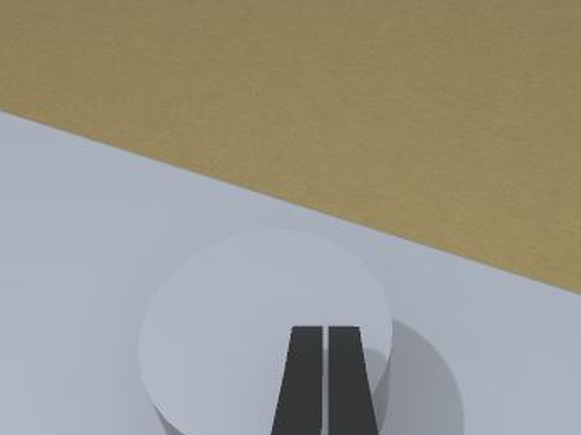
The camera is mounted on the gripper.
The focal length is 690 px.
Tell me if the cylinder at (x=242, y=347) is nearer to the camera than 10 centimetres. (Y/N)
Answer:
N
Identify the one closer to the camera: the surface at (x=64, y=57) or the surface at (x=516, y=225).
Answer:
surface at (x=516, y=225)
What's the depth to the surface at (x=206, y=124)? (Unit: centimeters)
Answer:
126.7
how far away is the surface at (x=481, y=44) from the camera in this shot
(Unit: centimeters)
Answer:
137.1
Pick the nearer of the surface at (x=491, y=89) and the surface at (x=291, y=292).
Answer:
surface at (x=291, y=292)
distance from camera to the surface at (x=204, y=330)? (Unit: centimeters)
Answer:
15.4
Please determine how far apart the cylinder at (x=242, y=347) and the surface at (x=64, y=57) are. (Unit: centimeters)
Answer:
140.4
